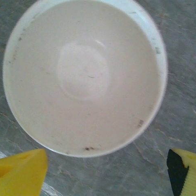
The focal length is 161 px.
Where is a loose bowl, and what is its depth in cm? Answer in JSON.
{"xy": [83, 75], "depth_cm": 14.7}
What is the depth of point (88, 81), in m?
0.153
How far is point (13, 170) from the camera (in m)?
0.068
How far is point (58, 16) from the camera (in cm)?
10.6
